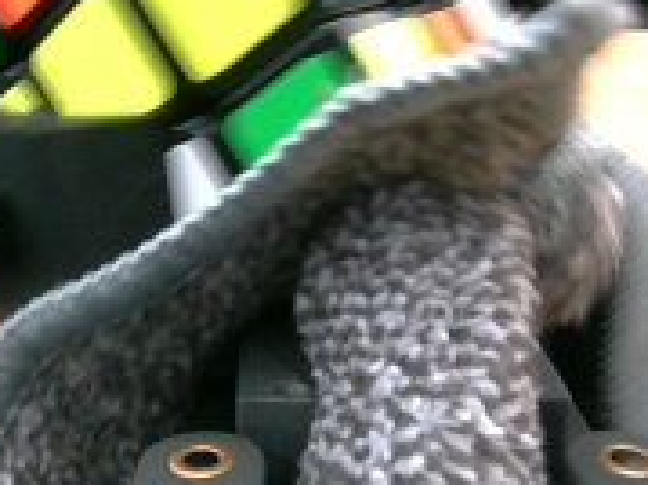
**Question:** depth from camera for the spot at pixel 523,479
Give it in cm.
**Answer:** Its depth is about 7 centimeters.

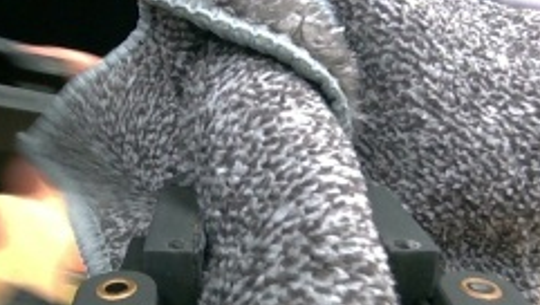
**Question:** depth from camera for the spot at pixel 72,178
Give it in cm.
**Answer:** Its depth is about 12 centimeters.

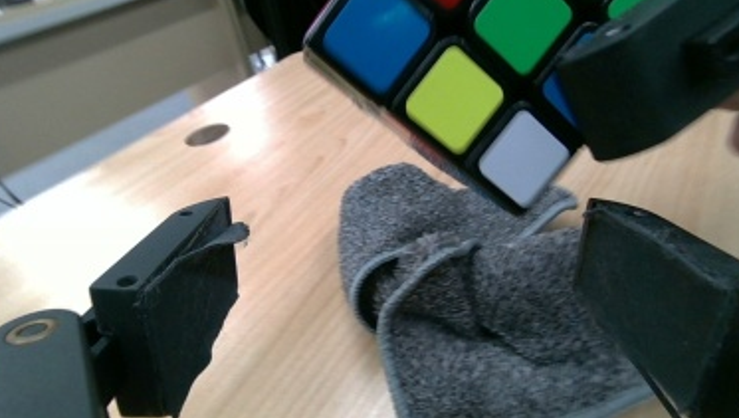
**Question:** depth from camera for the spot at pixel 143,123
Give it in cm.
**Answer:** Its depth is about 155 centimeters.

